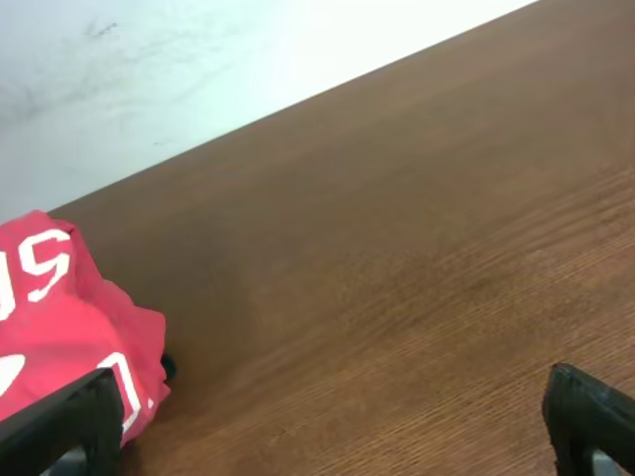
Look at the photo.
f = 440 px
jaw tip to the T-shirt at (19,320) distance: 227 mm.
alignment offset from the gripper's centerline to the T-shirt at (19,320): 175 mm left, 76 mm down.
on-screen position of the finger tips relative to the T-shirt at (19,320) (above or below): Below.
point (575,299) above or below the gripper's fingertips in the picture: Above.
